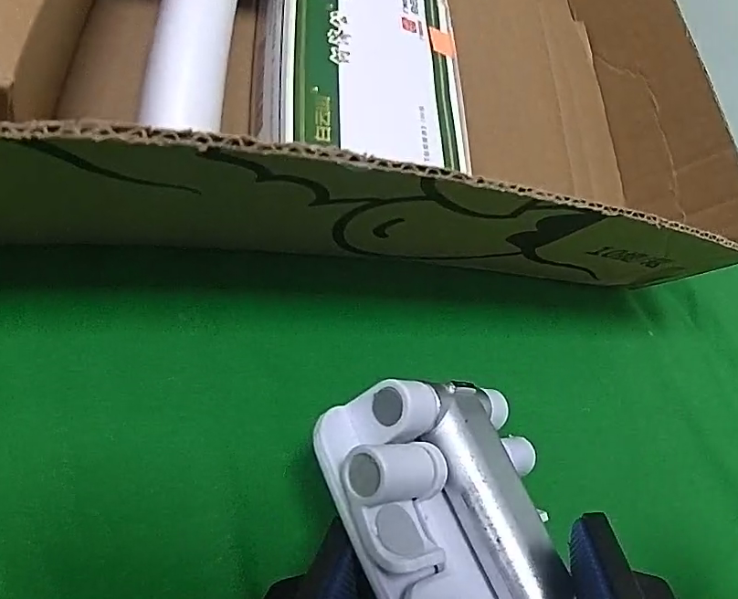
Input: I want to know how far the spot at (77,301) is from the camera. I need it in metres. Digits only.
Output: 0.138
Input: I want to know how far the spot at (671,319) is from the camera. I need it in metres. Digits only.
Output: 0.263
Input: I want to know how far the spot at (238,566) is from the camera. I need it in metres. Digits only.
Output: 0.117
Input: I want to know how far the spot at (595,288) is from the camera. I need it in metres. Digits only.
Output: 0.245
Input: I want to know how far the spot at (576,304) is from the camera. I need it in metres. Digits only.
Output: 0.232
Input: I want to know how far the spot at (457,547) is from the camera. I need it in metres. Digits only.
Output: 0.108
